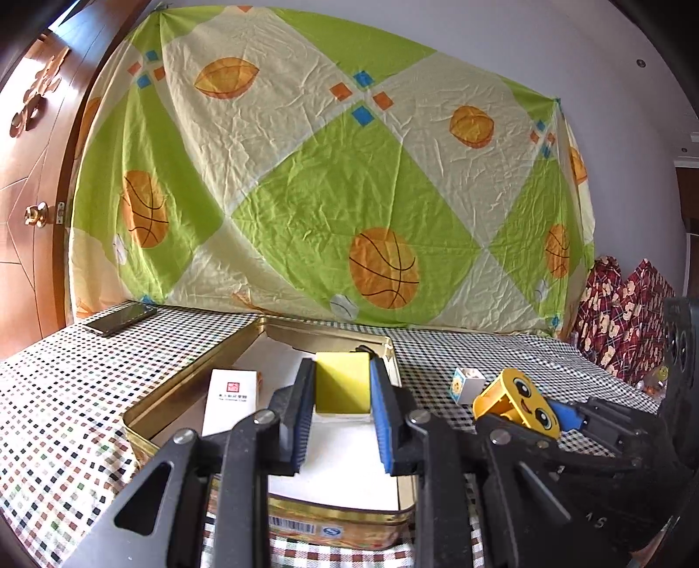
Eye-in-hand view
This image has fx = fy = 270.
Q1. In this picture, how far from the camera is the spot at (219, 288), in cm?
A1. approx. 49.9 cm

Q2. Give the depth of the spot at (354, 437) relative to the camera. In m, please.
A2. approx. 0.220 m

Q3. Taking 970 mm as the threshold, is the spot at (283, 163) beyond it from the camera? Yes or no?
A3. no

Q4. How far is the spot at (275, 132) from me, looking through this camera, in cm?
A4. approx. 42.6 cm

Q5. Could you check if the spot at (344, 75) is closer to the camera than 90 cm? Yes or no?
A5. yes

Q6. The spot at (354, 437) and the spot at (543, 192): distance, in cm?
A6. approx. 76.6 cm

